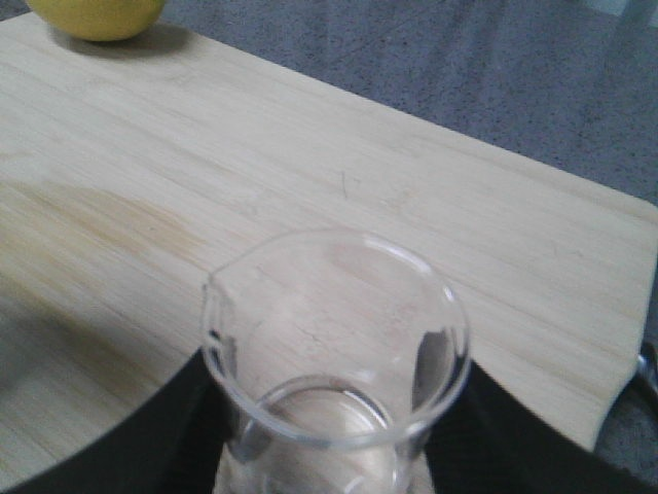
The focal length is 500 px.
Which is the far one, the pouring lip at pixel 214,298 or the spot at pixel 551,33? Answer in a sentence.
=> The spot at pixel 551,33 is the farther one.
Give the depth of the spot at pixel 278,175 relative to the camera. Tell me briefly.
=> 22.3 centimetres.
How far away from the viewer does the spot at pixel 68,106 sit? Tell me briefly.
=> 24.9 centimetres.
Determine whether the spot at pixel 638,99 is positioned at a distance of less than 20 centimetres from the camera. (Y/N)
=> N
